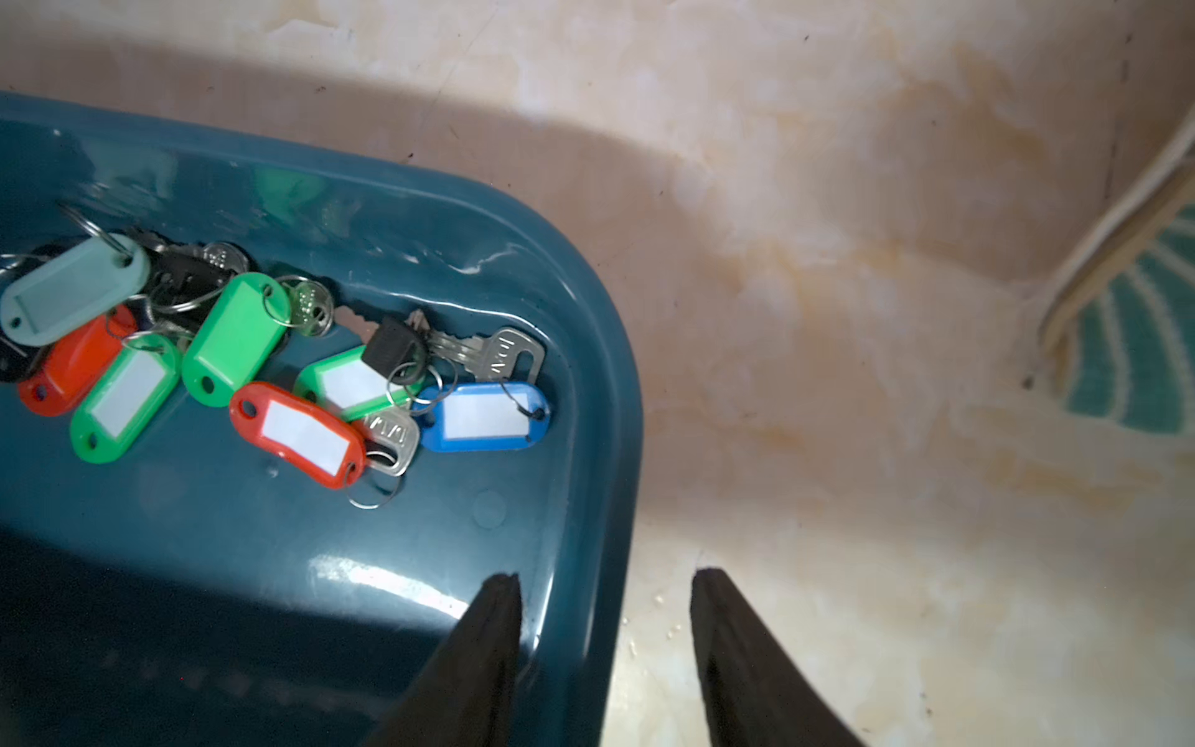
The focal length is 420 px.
The black tag at (x=396, y=346) is at a depth of 14.1 cm.
The length of the green tag at (x=238, y=335) is about 4.9 cm.
The width across the green tag at (x=238, y=335) works out to 2.4 cm.
For the red tag at (x=280, y=421), the width is 2.1 cm.
The black tag at (x=396, y=346) has a width of 2.1 cm.
The estimated distance from the black tag at (x=396, y=346) to the green tag at (x=238, y=335) is 5.6 cm.
